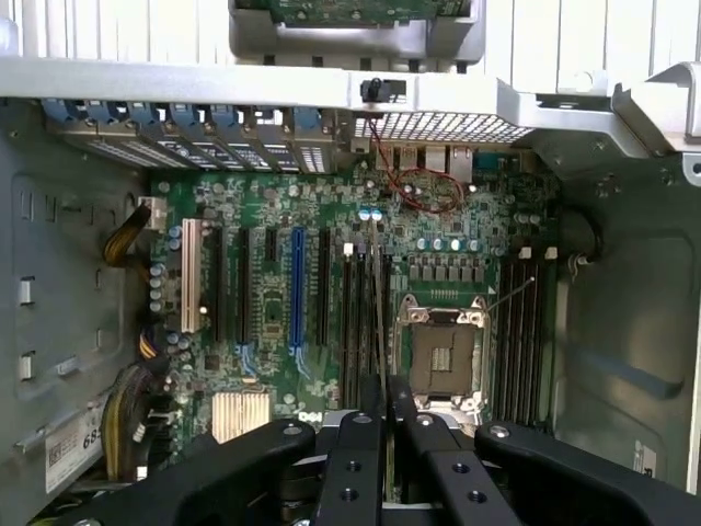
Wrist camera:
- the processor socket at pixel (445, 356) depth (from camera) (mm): 347
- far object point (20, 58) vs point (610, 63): point (610, 63)
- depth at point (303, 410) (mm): 348
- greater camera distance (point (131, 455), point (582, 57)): point (582, 57)
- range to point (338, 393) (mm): 348
